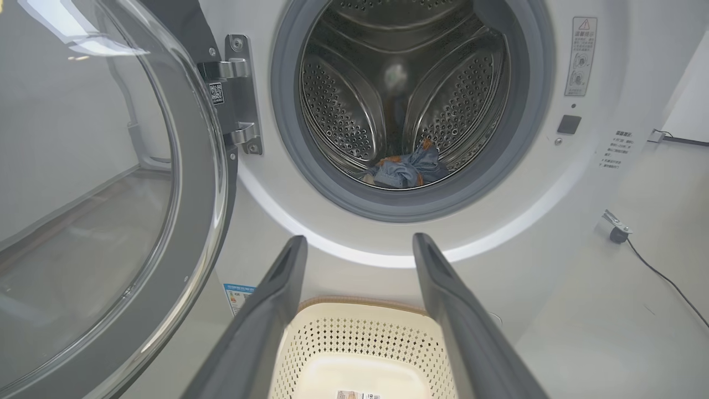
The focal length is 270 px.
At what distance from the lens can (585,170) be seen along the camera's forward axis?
0.33 metres

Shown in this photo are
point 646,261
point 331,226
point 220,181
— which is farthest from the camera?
point 646,261

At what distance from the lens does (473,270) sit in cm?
43.1

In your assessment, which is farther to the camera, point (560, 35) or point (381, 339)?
point (381, 339)

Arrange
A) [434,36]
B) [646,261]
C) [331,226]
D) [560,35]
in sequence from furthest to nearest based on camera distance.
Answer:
1. [646,261]
2. [434,36]
3. [331,226]
4. [560,35]

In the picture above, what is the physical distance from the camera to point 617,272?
2.614 ft

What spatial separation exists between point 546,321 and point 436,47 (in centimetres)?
67.9

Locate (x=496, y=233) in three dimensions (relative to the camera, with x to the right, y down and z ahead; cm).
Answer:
(21.6, 3.0, 40.5)

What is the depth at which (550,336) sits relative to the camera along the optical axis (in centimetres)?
60.8

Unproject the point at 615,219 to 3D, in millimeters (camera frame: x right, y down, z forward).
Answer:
(956, 22, 952)

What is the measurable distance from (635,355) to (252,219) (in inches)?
33.49

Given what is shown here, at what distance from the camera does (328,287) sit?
0.47 m

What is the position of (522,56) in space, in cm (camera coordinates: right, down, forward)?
(19.4, -17.9, 30.3)

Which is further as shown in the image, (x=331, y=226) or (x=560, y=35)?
(x=331, y=226)

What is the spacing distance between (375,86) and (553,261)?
49.5 centimetres

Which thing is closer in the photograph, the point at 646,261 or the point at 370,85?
the point at 370,85

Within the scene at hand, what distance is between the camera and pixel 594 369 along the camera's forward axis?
0.54 meters

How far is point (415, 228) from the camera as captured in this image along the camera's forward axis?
0.42 metres

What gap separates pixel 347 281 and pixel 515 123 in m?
0.33

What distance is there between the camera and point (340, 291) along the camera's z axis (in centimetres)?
47.5

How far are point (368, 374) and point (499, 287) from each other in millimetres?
285

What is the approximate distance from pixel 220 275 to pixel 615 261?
1.13 m

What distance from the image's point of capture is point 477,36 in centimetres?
55.7
